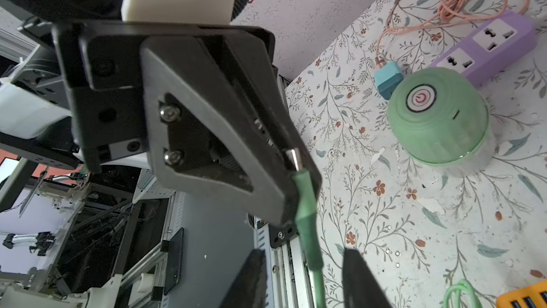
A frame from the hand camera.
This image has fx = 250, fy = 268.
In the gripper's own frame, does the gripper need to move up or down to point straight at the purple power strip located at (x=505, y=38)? Up
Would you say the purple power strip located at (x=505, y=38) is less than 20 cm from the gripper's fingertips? No
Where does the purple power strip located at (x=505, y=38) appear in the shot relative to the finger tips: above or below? Above
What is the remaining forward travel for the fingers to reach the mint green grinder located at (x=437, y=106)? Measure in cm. 15.0 cm
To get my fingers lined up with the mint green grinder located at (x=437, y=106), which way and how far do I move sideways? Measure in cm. 11.9 cm to the right
